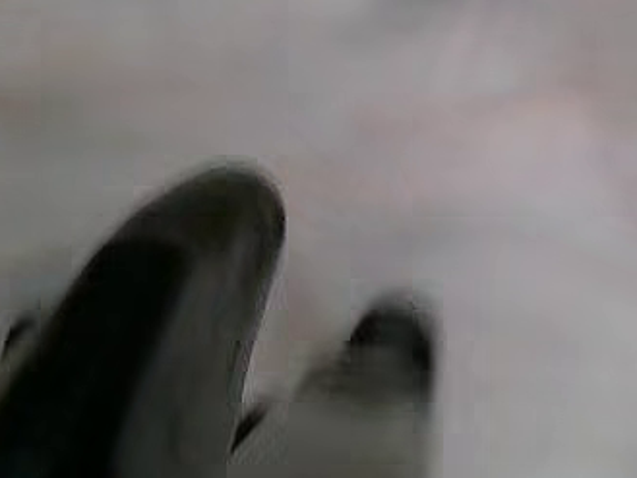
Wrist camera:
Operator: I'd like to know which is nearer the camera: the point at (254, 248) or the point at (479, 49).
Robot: point at (254, 248)
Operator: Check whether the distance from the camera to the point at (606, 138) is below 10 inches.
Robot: No
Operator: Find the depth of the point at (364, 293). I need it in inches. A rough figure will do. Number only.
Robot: 25
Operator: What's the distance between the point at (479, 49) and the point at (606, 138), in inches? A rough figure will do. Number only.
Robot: 5
